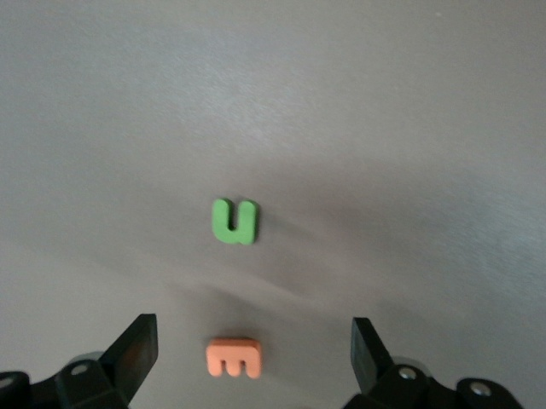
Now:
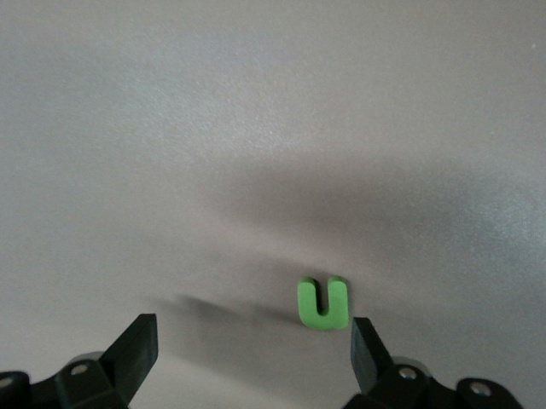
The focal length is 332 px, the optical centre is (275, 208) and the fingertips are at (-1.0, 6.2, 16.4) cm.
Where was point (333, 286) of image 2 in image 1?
[243, 207]
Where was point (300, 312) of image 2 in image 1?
[213, 225]
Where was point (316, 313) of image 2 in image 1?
[226, 228]
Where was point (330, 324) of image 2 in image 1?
[238, 239]
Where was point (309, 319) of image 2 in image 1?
[220, 233]
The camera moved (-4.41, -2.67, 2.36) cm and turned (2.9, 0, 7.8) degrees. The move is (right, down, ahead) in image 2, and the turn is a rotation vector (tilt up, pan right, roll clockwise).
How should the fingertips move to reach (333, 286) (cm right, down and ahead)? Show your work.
Match in image 1: (243, 207)
Lens distortion: small
With the camera's turn undone = (243, 207) rotated by (-2.9, 0, -7.8) degrees = (244, 228)
Shift in x = 244 − 333 = -89 px
Pixels from centre = 244 − 275 = -31 px
Depth = (focal length × move right − pixels from centre × move ahead) / shift = (332 × (-4.41) − (-31) × 2.36) / (-89) = (-1464.12 − (-73.16)) / (-89) = -1390.96 / (-89) = 15.6 cm
Right of the camera = (x − centre x) × depth / focal length = (333 − 275) × 15.6 / 332 = 2.7 cm
Down from the camera = (y − centre y) × depth / focal length = (286 − 208) × 15.6 / 332 = 3.7 cm
Offset = (right, down, depth) − fingertips = (2.7, 3.7, 15.6) − (-1.0, 6.2, 16.4) = (3.7, -2.5, -0.8) cm
Between the fingers? no
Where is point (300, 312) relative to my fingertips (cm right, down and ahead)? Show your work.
Match in image 1: (213, 225)
Lens distortion: small
With the camera's turn undone = (213, 225) rotated by (-2.9, 0, -7.8) degrees = (217, 250)
Shift in x = 217 − 300 = -83 px
Pixels from centre = 217 − 275 = -58 px
Depth = (focal length × move right − pixels from centre × move ahead) / shift = (332 × (-4.41) − (-58) × 2.36) / (-83) = (-1464.12 − (-136.88)) / (-83) = -1327.24 / (-83) = 16.0 cm
Right of the camera = (x − centre x) × depth / focal length = (300 − 275) × 16.0 / 332 = 1.2 cm
Down from the camera = (y − centre y) × depth / focal length = (312 − 208) × 16.0 / 332 = 5.0 cm
Offset = (right, down, depth) − fingertips = (1.2, 5.0, 16.0) − (-1.0, 6.2, 16.4) = (2.2, -1.2, -0.4) cm
Between the fingers? maybe
